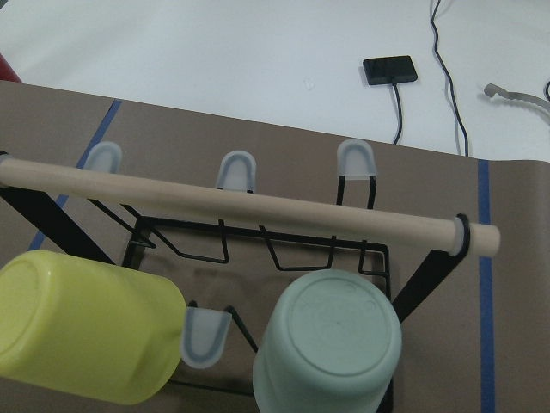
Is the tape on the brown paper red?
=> No, the tape on the brown paper is blue.
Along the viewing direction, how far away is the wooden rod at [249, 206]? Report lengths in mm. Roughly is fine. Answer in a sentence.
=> Seen from the camera, the wooden rod at [249, 206] lies at a depth of 179 millimetres.
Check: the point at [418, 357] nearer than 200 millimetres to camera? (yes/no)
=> no
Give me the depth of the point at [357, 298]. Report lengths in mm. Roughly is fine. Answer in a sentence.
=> In camera coordinates, the point at [357, 298] has a depth of 180 millimetres.
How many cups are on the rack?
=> Two cups
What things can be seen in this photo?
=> There is a black wire rack with a wooden bar and pale plastic tips, a yellow-green cup, a pale green cup, brown paper, blue tape, a small black box and some cables.
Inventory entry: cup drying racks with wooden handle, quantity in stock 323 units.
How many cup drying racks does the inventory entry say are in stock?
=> The entry says 323 units are in stock.
